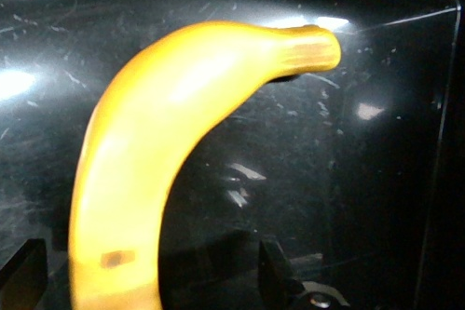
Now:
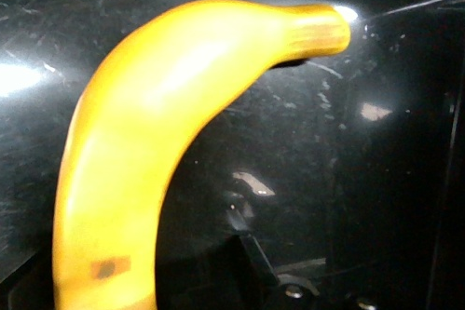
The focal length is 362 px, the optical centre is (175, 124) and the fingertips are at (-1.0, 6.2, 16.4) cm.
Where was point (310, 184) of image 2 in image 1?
[311, 184]
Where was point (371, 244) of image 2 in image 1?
[366, 238]
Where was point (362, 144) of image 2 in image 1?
[357, 148]
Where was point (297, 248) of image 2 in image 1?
[299, 242]
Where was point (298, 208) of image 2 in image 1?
[300, 206]
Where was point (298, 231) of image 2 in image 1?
[300, 227]
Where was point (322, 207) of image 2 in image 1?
[322, 205]
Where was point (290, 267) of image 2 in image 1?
[296, 262]
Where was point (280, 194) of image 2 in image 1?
[283, 193]
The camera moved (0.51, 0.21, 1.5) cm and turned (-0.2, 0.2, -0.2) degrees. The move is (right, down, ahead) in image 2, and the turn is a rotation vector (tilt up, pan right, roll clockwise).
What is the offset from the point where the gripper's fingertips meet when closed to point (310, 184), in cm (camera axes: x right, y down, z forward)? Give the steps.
Match in image 1: (311, 184)
Lens distortion: small
Without the rotation = (311, 184) rotated by (0.2, -0.2, 0.2) degrees = (309, 183)
Parallax in x = 309 - 310 = -1 px, too small to triangulate
Estimated depth ≈ 14.7 cm
Right of the camera = (x - centre x) × depth / focal length = (310 - 175) × 14.7 / 362 = 5.5 cm
Down from the camera = (y - centre y) × depth / focal length = (184 - 124) × 14.7 / 362 = 2.4 cm
From the fingertips = (right, down, depth) - fingertips = (5.5, 2.4, 14.7) - (-1.0, 6.2, 16.4) = (6.5, -3.8, -1.7) cm
Between the fingers? no
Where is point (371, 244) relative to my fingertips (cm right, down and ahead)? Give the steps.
Match in image 1: (366, 238)
Lens distortion: small
Without the rotation = (366, 238) rotated by (0.2, -0.2, 0.2) degrees = (364, 237)
Parallax in x = 364 - 371 = -7 px, too small to triangulate
Estimated depth ≈ 15.1 cm
Right of the camera ≈ 8.3 cm
Down from the camera ≈ 5.1 cm
From the fingertips = (right, down, depth) - fingertips = (8.3, 5.1, 15.1) - (-1.0, 6.2, 16.4) = (9.3, -1.1, -1.3) cm
Between the fingers? no
